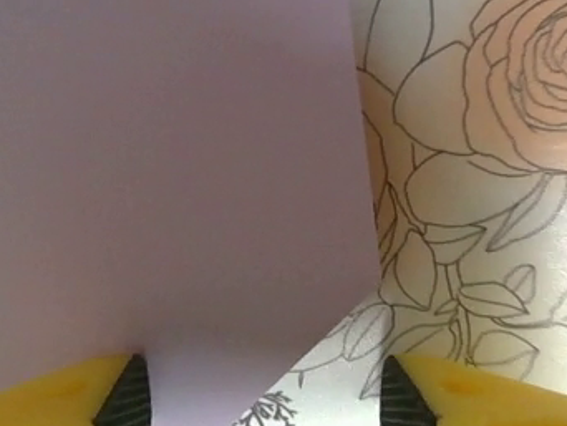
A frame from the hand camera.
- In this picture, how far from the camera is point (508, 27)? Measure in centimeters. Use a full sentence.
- Along the camera's viewing axis, point (508, 27) is 7.5 cm out.
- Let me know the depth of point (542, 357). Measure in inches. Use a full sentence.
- The camera is separated from point (542, 357) by 3.8 in.
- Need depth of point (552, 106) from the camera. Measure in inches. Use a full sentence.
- Point (552, 106) is at a depth of 3.1 in.
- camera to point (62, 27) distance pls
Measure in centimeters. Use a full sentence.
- Point (62, 27) has a depth from the camera of 8.0 cm.
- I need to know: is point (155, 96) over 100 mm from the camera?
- no
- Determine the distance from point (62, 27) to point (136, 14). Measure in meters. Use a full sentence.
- Point (62, 27) and point (136, 14) sit about 0.010 m from each other.
